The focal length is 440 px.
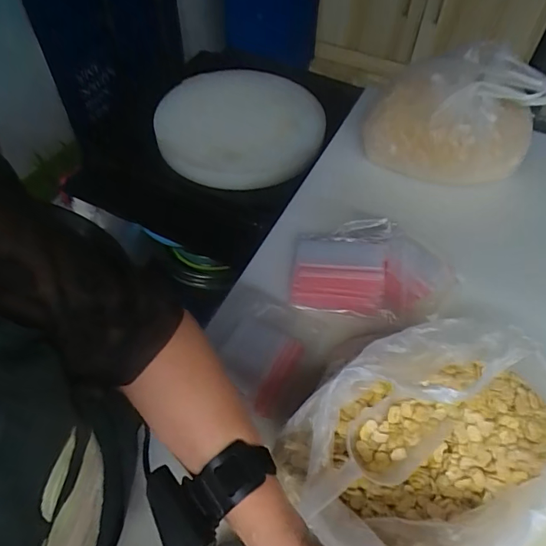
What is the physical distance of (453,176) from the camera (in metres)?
0.85

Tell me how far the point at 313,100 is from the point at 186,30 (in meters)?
1.67

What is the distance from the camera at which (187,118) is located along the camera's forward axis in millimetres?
1155

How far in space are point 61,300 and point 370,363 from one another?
33.1 cm

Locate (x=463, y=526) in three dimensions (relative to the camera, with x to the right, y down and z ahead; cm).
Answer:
(19.1, 25.4, 43.7)

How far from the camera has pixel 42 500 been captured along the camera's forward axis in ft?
0.85

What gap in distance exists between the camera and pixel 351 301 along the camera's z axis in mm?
684

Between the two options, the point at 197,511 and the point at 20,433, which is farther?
the point at 197,511

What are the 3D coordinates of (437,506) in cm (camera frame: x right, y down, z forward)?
(18.2, 25.9, 48.5)

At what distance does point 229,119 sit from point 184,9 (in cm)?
168.0

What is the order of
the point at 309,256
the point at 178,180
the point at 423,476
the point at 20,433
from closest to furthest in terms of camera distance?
the point at 20,433, the point at 423,476, the point at 309,256, the point at 178,180

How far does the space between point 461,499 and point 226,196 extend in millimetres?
725

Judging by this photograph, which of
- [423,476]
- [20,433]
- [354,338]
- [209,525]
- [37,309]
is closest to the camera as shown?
[20,433]

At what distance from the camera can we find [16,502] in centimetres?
23.8

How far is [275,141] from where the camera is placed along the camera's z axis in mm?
1125

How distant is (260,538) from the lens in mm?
304

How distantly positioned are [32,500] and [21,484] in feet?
0.05

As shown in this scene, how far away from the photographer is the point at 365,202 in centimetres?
92.0

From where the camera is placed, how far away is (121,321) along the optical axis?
1.103ft

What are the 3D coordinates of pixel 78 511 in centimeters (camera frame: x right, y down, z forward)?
(-14.8, 18.2, 33.4)

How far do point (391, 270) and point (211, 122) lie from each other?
70.7cm

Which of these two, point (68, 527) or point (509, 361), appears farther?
point (509, 361)

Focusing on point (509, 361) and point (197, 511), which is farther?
point (509, 361)
